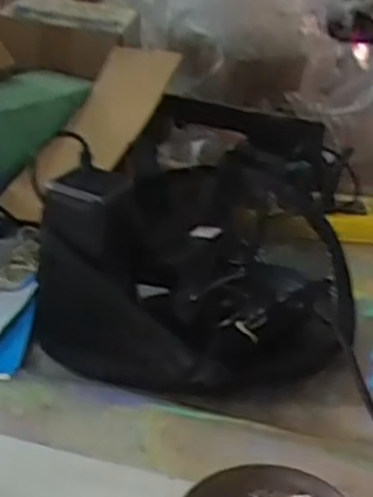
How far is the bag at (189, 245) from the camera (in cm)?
65.5
